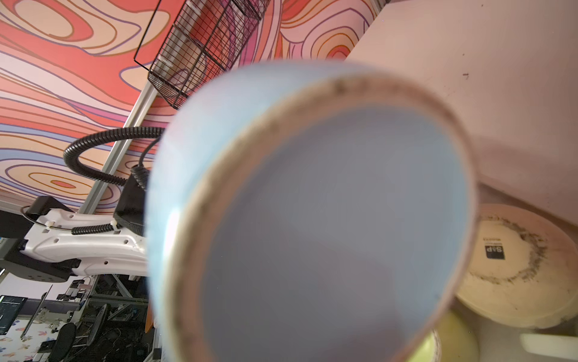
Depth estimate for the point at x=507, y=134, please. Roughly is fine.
about 27 centimeters

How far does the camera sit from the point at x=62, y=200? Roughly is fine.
about 58 centimeters

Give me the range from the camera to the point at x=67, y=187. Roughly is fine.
about 57 centimeters

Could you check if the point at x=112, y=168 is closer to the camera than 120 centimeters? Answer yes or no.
yes

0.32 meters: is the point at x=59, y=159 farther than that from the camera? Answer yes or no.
yes

